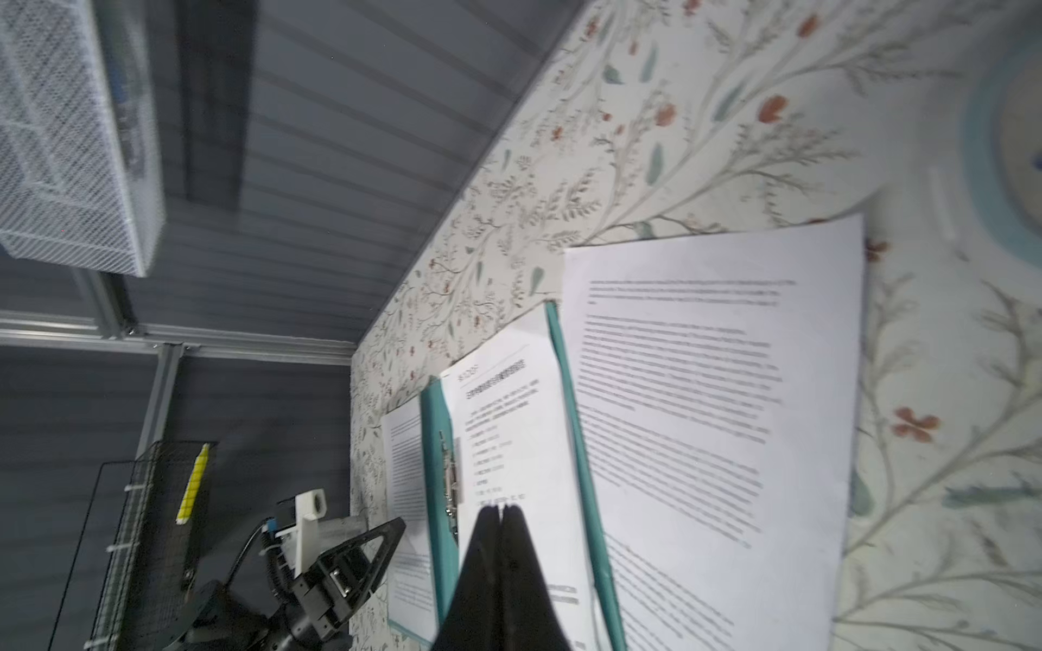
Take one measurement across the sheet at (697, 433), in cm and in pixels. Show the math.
Actual size ≈ 16.6 cm
Edge pixels: (583, 433), (852, 433)
Size in pixels = 852 − 583 = 269 px
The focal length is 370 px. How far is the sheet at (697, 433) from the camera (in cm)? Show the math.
Depth = focal length × actual size ÷ size in pixels = 370 × 16.6 ÷ 269 = 22.8 cm
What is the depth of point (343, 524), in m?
0.69
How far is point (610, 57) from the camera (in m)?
0.33
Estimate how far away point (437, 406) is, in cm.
52.8
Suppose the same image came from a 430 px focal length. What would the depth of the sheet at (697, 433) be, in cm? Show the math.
Depth = focal length × actual size ÷ size in pixels = 430 × 16.6 ÷ 269 = 26.5 cm
